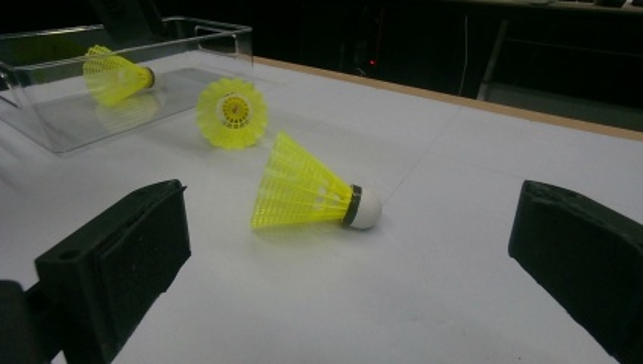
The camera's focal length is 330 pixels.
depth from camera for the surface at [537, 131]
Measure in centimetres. approx. 36 centimetres
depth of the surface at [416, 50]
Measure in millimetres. approx. 1474 millimetres
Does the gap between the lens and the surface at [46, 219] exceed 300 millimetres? no
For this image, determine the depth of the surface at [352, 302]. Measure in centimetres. approx. 17 centimetres
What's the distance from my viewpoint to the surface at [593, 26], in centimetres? approx. 112 centimetres
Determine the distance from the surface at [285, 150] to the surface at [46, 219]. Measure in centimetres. approx. 17 centimetres
